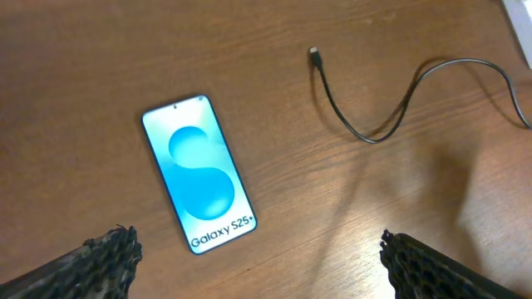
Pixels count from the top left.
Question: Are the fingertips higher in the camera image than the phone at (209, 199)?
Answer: No.

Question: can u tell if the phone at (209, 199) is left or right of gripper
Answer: Left, that's it.

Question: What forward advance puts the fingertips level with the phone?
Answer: 16.2 cm forward.

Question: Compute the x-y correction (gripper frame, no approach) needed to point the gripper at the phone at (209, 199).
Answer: Shift 5.9 cm left and 10.0 cm down.

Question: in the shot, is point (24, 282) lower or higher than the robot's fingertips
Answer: Point (24, 282) is lower in the shot.

